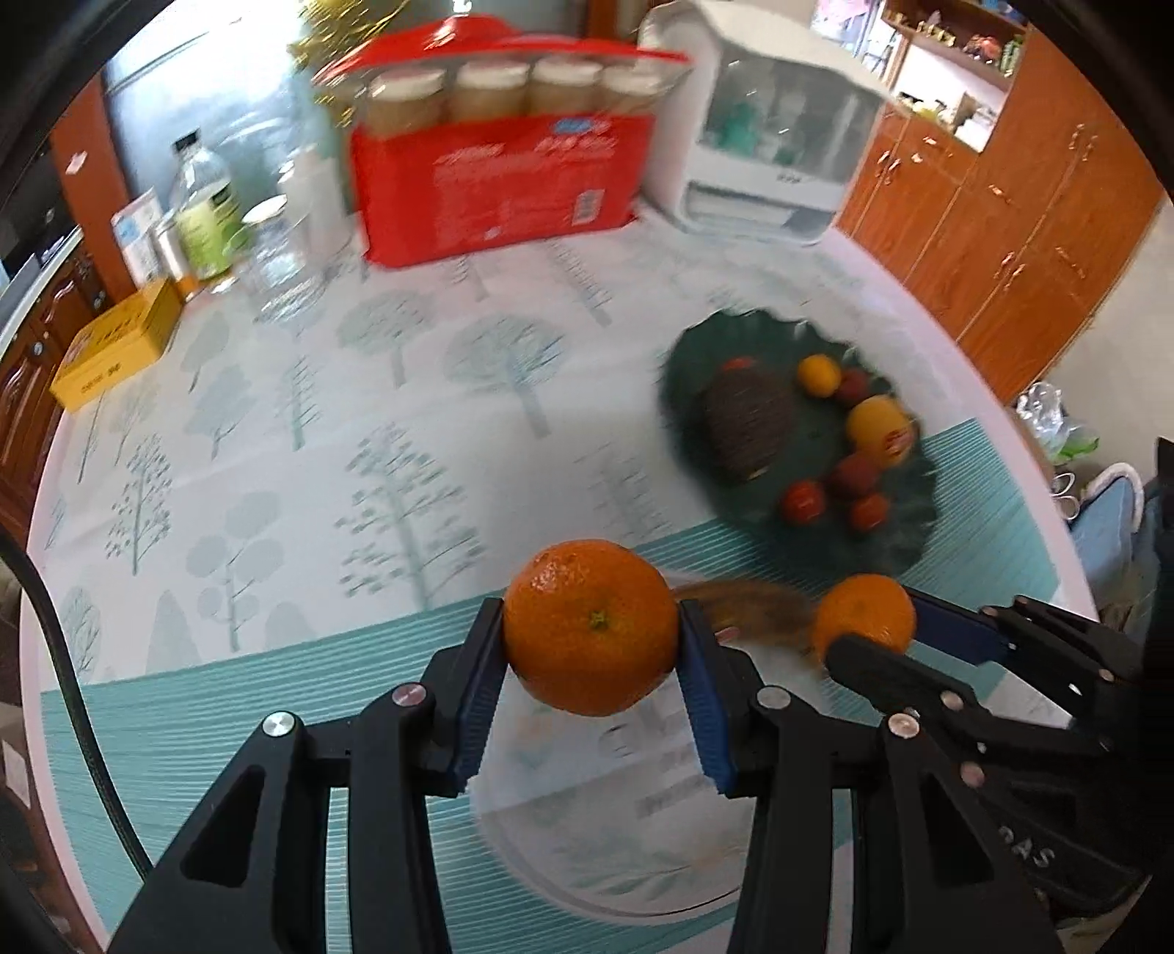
Suppose the red pack and the large orange at (588, 610) were aligned directly in front of the lens, one behind the other. Which would hide the other, the red pack or the large orange at (588, 610)?
=> the large orange
Measuring distance in pixels from the image's bottom edge, which of the large orange at (588, 610) or the red pack is farther?
=> the red pack
If the picture loses rows of pixels from its bottom, does the large orange at (588, 610) outlast the red pack?
=> no
Pushing the dark green plate at (825, 544) rightward: does that bring it nearer the image centre?
=> no
